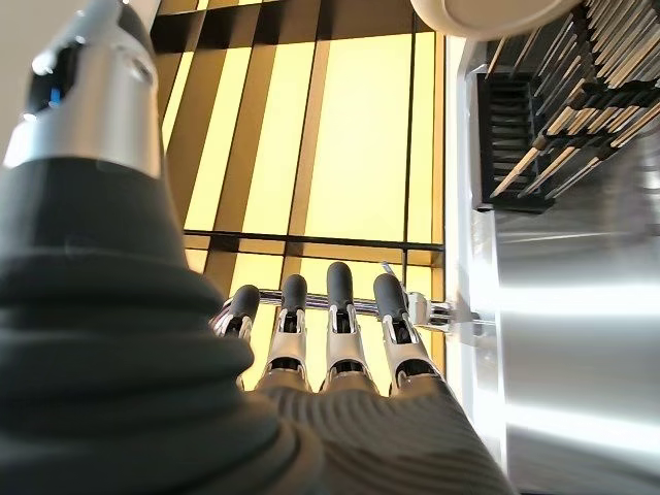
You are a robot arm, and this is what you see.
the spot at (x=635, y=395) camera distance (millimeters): 316
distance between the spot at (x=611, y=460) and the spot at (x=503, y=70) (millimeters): 475
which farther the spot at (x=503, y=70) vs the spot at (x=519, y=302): spot at (x=503, y=70)
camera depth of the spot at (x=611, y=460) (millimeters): 306
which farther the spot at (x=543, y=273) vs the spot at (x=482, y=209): spot at (x=482, y=209)
